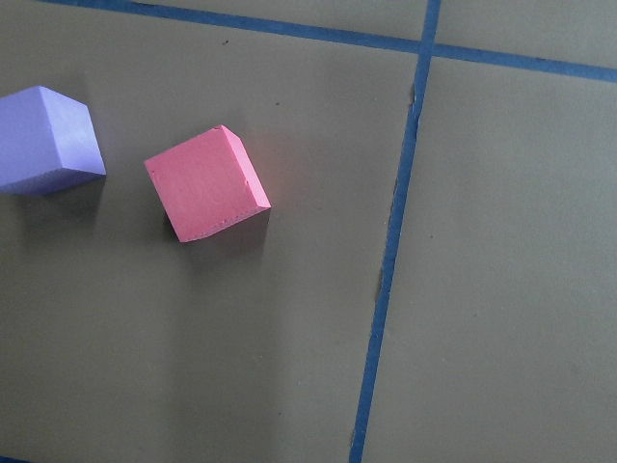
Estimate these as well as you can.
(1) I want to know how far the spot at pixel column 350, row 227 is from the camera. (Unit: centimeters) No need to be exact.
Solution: About 36 cm.
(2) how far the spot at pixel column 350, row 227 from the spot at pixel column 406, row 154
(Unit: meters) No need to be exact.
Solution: About 0.07 m.
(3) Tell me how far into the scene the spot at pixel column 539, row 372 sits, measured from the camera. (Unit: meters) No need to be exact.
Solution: About 0.36 m.
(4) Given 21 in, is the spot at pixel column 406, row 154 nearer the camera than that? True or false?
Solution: True.
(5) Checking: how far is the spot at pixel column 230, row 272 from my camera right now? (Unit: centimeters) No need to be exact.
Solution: About 37 cm.
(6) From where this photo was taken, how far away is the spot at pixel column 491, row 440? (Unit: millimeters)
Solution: About 358 mm.
